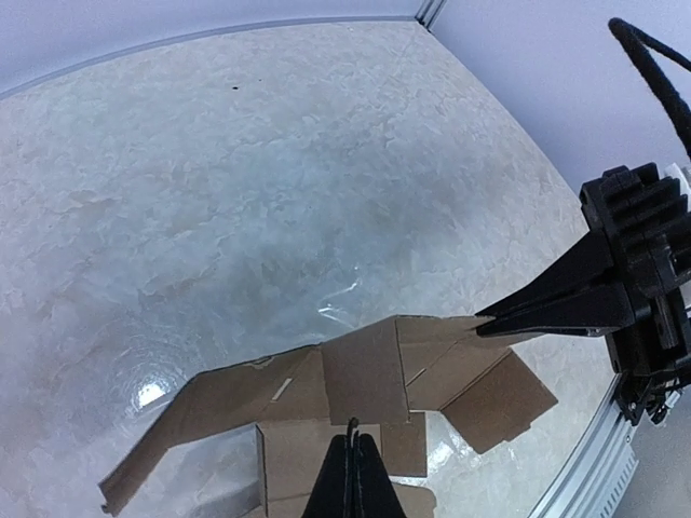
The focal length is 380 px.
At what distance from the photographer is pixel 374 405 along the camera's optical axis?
146 mm

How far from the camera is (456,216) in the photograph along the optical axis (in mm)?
440

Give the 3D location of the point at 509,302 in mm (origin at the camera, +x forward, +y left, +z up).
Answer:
(175, -79, -21)

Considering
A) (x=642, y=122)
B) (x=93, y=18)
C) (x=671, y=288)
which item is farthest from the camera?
(x=642, y=122)

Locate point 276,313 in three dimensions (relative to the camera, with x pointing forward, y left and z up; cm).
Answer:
(31.6, 5.9, -4.5)

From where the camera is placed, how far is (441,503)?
285 millimetres

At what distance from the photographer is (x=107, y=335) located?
10.08 inches

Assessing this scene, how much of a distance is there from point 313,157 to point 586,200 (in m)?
0.30

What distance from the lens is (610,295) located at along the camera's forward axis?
0.14m

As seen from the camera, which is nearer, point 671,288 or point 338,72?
point 671,288

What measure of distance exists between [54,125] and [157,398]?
0.31 meters

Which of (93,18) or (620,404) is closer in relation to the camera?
(93,18)

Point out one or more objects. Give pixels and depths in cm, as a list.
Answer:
- paper box (362, 372): 15.6 cm

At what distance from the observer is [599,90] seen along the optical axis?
516mm

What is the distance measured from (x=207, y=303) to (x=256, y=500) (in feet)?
0.53

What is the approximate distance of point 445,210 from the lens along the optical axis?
1.435 ft

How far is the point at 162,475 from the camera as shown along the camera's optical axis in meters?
0.23

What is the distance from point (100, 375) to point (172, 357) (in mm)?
61
